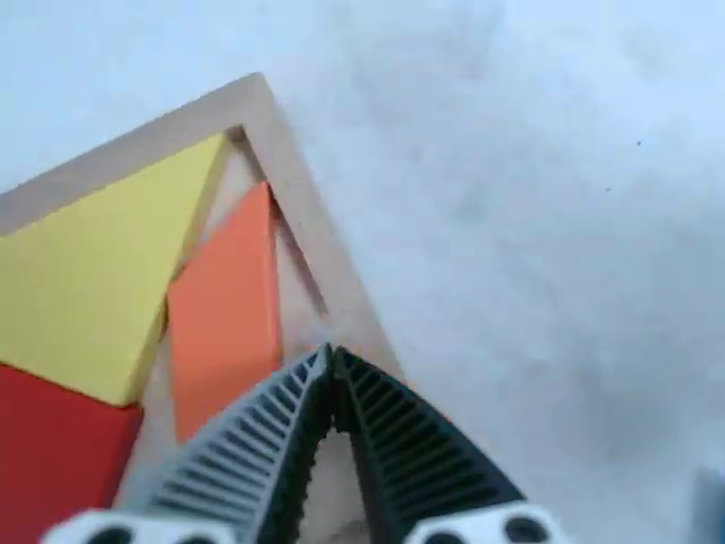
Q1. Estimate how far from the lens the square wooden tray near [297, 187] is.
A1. Approximately 12.7 centimeters.

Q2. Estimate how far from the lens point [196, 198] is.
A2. Approximately 12.6 centimeters.

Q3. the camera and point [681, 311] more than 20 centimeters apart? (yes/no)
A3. No.

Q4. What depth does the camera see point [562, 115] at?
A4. Approximately 12.6 centimeters.

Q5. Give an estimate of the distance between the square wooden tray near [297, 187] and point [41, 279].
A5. Approximately 6.7 centimeters.

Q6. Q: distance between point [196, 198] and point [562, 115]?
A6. Approximately 9.2 centimeters.

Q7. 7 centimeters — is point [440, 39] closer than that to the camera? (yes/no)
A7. No.

